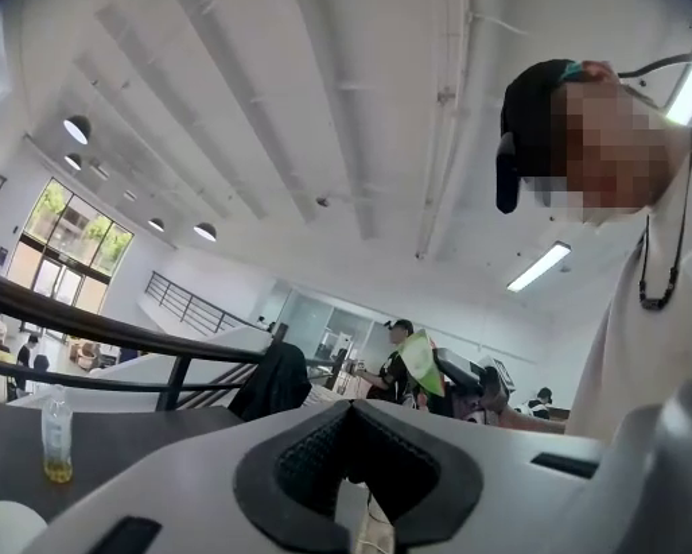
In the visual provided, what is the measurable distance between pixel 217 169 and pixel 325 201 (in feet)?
8.892

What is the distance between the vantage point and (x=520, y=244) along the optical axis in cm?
239.0

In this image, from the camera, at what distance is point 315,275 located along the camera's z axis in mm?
4480

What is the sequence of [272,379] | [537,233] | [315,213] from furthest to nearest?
[315,213] > [537,233] > [272,379]

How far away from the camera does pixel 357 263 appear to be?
4332 mm

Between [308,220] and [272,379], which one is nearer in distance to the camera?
[272,379]

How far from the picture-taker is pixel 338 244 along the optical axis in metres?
4.605

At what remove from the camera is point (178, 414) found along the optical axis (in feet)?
1.871

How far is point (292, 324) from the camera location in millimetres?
5400

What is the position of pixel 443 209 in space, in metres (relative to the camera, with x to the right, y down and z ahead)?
(1.246, -0.890, 2.451)

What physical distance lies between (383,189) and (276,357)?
281.7 cm

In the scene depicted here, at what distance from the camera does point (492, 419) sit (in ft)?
0.664

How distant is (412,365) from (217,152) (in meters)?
4.681

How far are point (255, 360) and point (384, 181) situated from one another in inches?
110.59

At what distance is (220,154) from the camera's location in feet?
10.962

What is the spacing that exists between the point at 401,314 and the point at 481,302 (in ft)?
4.928

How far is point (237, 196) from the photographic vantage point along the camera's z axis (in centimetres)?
425.1

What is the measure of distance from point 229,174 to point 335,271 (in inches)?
119.43

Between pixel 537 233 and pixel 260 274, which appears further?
pixel 260 274

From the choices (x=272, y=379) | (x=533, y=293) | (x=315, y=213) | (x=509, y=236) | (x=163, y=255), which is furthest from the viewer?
(x=163, y=255)

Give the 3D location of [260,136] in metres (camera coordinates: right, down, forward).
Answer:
(-1.299, -2.165, 2.739)

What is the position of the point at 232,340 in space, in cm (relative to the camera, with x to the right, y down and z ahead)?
(-163.6, 87.7, 262.9)

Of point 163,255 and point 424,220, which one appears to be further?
point 163,255
